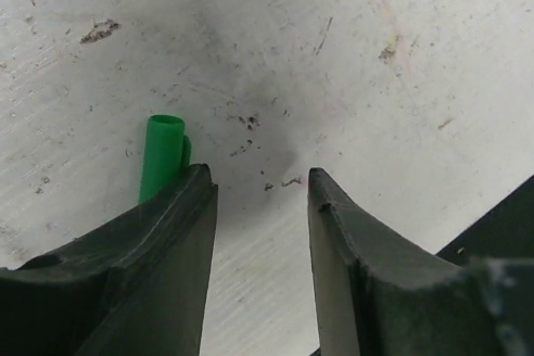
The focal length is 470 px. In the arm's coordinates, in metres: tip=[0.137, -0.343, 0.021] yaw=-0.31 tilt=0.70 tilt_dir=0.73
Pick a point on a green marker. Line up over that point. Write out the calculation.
Green marker: at (166, 154)
Where the gripper would land: (245, 161)
Error right in the picture ≈ -0.027 m
Error up in the picture ≈ 0.009 m
Picture right, in the arm's axes = (cos(yaw), sin(yaw)) = (cos(-0.31), sin(-0.31)) = (0.952, -0.305)
Picture up, in the arm's axes = (-sin(yaw), cos(yaw)) = (0.305, 0.952)
Move = error right × picture right + error up × picture up = -0.027 × (0.952, -0.305) + 0.009 × (0.305, 0.952) = (-0.023, 0.017) m
New position = tip + move = (0.137, -0.343) + (-0.023, 0.017) = (0.114, -0.326) m
Distance to move = √((-0.023)² + 0.017²) = 0.029 m
Lined up before the move (within 0.02 m)? 0.029 ≥ 0.02, so no
